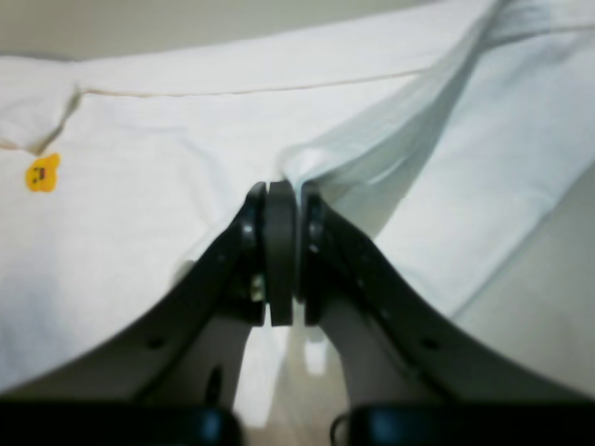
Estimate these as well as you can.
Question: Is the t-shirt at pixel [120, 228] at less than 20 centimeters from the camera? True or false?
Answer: false

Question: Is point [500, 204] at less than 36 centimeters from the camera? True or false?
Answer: true

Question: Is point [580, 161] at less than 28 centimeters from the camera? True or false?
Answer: true

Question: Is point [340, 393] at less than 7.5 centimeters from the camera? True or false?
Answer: false

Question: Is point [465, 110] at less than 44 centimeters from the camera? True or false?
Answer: true

